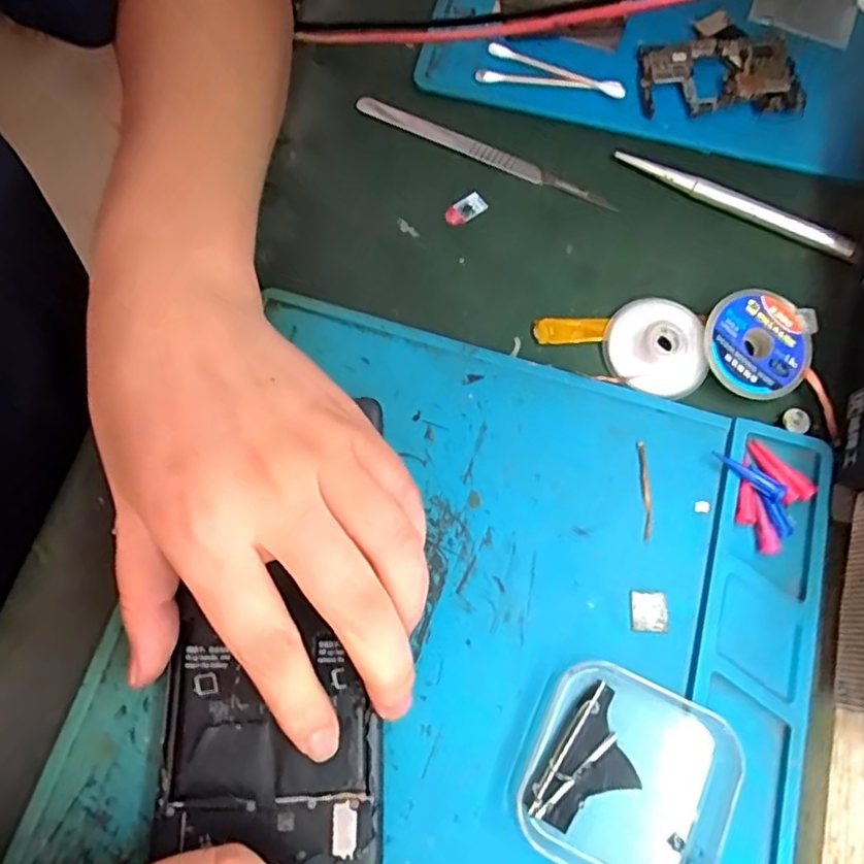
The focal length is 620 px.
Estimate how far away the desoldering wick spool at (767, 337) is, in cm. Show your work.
Edge pixels: (704, 328), (817, 328)
Real span ~ 4.7 cm
Span in the image = 817 - 704 = 113 px
Distance = focal length * real span / span in the image = 620 * 4.7 / 113 = 25.8 cm
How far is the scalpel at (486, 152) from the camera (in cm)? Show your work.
Edge pixels: (356, 100), (615, 208)
Real span ~ 13.3 cm
Span in the image = sqrt((615 - 356)**2 + (208 - 100)**2) = 281 px
Distance = focal length * real span / span in the image = 620 * 13.3 / 281 = 29.3 cm
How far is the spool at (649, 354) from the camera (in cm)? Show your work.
Edge pixels: (602, 346), (704, 346)
Real span ~ 4.3 cm
Span in the image = 704 - 602 = 102 px
Distance = focal length * real span / span in the image = 620 * 4.3 / 102 = 26.1 cm
